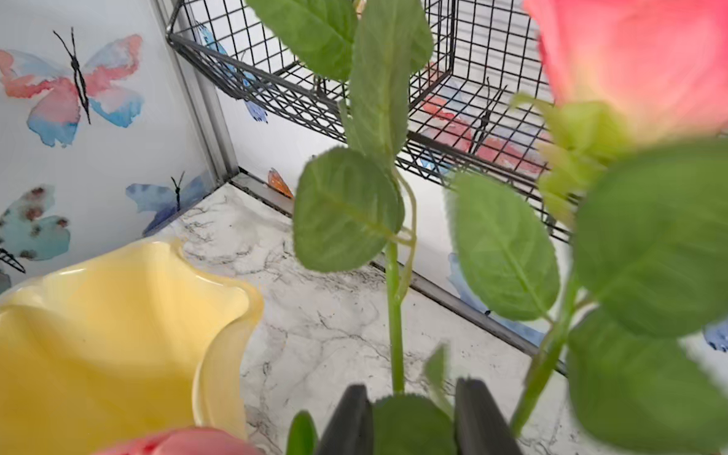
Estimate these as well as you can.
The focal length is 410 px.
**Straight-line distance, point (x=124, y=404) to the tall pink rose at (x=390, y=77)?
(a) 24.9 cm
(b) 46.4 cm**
(a)

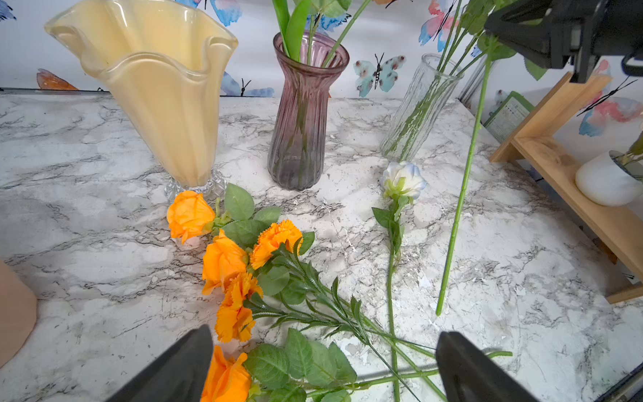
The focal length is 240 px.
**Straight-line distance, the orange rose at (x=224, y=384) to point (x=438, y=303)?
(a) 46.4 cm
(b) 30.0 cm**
(b)

